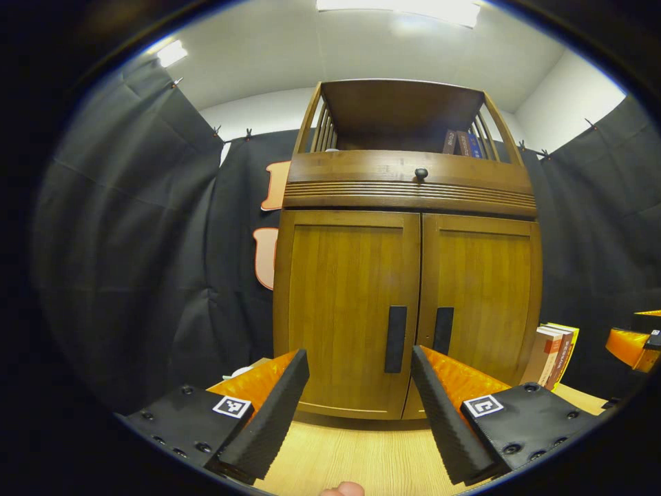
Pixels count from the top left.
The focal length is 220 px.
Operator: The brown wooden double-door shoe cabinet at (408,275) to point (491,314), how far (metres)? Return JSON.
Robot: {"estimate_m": 0.207}
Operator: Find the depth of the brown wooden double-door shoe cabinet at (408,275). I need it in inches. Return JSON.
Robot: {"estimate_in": 16.1}
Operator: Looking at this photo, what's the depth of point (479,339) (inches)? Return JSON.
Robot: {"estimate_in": 13.3}
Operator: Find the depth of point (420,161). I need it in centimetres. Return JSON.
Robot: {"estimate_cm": 43.4}
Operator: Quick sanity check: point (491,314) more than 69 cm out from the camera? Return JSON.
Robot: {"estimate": false}
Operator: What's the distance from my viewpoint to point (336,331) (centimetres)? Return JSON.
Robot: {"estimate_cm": 42.7}
